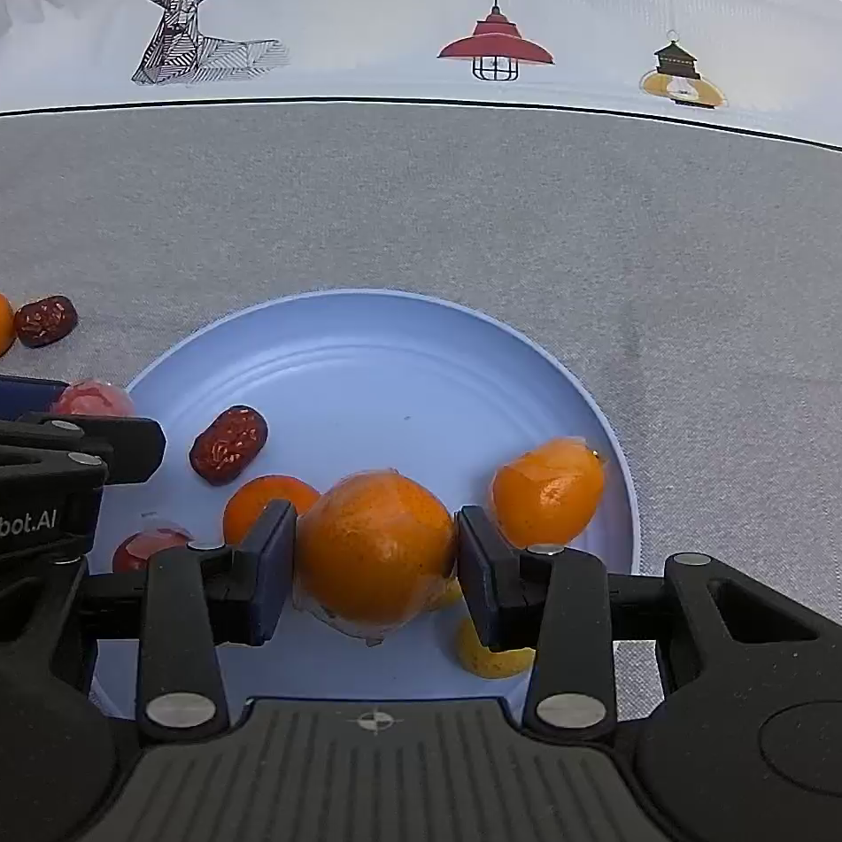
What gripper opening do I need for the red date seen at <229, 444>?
2.2 centimeters, roughly.

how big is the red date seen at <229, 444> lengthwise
Probably 3.3 centimeters.

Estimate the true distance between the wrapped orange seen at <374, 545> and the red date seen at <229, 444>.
Looks like 12.6 centimeters.

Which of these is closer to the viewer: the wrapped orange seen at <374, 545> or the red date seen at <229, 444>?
The wrapped orange is in front.

